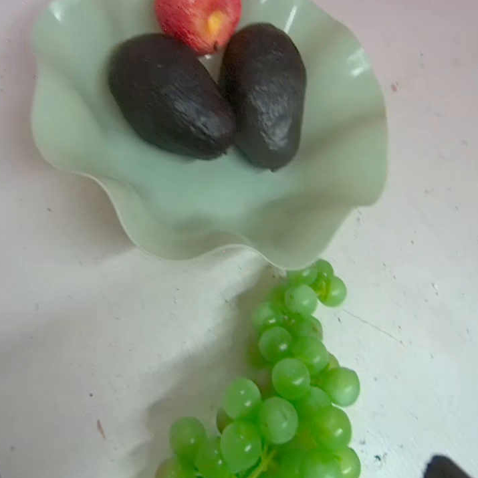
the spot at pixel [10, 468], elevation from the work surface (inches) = 0.0
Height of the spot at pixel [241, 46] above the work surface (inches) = 2.3
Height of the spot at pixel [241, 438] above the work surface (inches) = 2.2
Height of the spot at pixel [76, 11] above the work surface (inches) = 2.1
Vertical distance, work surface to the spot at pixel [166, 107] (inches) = 1.9
